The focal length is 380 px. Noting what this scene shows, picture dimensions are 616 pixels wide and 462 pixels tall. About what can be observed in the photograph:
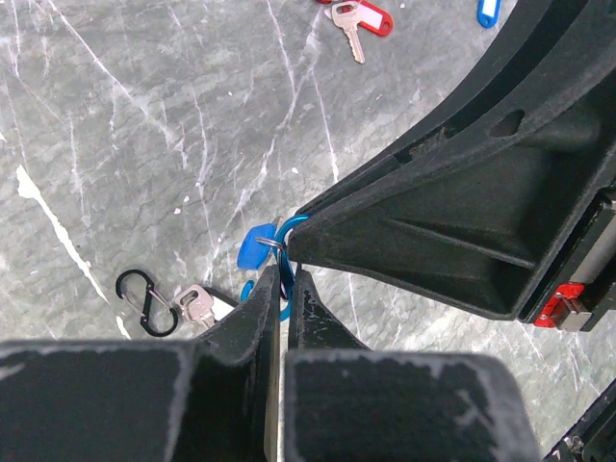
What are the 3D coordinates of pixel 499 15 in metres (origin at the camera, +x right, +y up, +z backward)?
(0.196, 0.222, -0.380)

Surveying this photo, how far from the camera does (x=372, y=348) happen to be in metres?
0.305

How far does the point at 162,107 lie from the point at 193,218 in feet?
0.270

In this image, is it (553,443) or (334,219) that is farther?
(553,443)

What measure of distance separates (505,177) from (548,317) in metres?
0.050

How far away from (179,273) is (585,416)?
41.2cm

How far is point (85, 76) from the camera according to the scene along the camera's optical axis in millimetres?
253

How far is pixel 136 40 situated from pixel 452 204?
0.258 m

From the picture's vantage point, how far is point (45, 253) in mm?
238

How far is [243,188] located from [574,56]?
0.735ft

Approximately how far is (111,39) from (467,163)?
26.7 cm

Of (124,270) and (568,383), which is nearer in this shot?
(124,270)

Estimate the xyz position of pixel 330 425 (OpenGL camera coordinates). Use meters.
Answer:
(0.002, -0.016, -0.032)

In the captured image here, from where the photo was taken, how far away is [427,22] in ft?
1.148

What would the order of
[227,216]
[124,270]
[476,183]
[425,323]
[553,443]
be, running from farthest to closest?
[553,443], [425,323], [227,216], [124,270], [476,183]

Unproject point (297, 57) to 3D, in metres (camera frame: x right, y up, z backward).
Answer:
(-0.007, 0.143, -0.304)

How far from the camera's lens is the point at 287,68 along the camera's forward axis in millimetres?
301

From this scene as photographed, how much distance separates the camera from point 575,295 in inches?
4.57

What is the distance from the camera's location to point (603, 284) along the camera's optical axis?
0.362 feet

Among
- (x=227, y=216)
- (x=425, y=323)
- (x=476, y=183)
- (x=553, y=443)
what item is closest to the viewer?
(x=476, y=183)

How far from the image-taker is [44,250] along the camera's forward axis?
0.237 m

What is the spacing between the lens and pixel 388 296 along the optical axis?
0.313 meters

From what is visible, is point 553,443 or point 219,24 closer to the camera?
point 219,24
